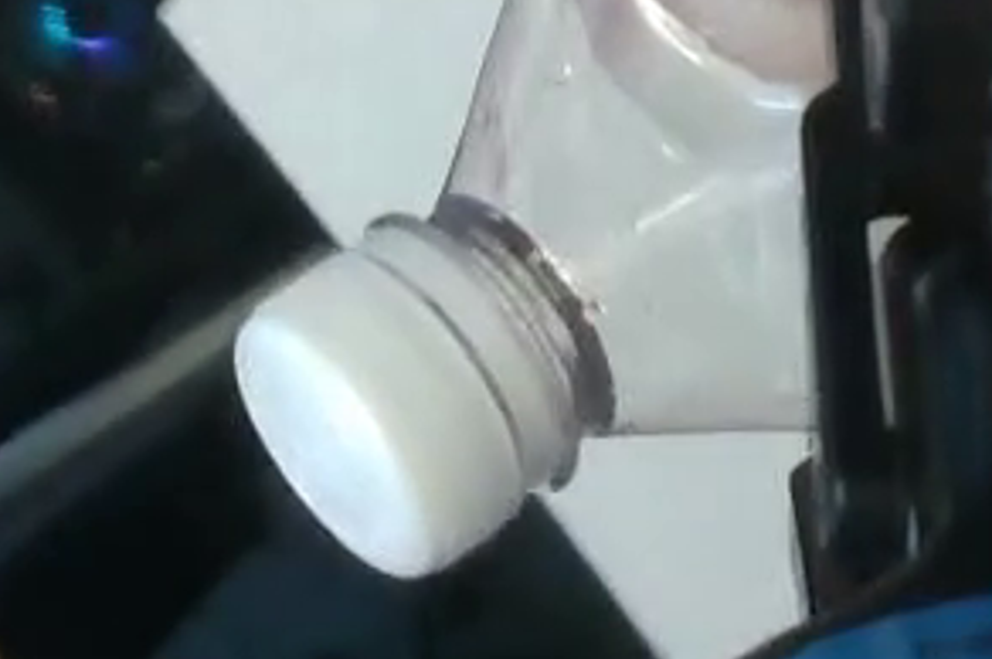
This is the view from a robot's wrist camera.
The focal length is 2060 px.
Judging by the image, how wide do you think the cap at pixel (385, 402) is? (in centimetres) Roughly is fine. My estimate is 4 cm.
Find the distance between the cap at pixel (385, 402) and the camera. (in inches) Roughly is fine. 10 in, roughly.
